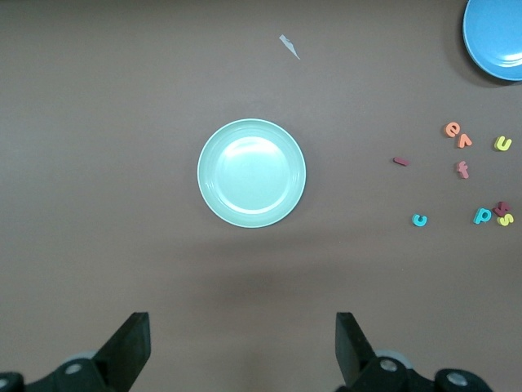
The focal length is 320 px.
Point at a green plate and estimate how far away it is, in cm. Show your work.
Pixel: (250, 165)
Edge pixels: (251, 118), (251, 227)
Apparent size = 227 - 118 = 109 px
True size ≈ 19.8 cm
Distance = focal length · true size / apparent size = 320 · 19.8 / 109 = 58.1 cm
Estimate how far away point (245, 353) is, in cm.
63.4
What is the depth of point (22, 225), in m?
0.613
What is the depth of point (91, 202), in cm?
60.7
